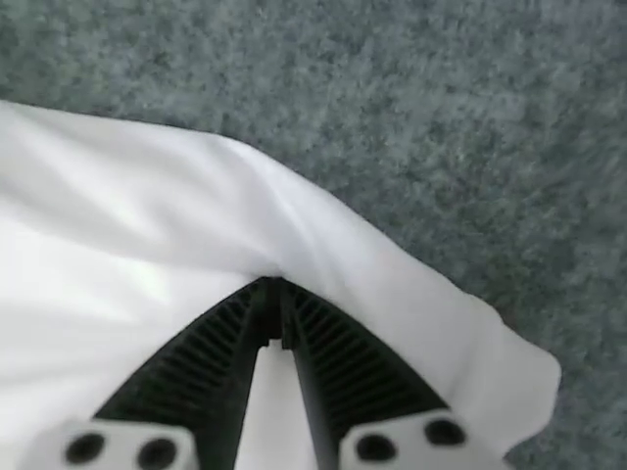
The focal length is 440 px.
The camera sees the spot at (510,271) at a depth of twelve centimetres.
From the lens, the spot at (350,45) is about eleven centimetres away.
The distance between the lens and the spot at (172,279) is thirteen centimetres.
The distance between the lens and the spot at (547,271) is twelve centimetres.
The camera depth at the spot at (117,279) is thirteen centimetres.
The camera depth at the spot at (530,117) is eleven centimetres.
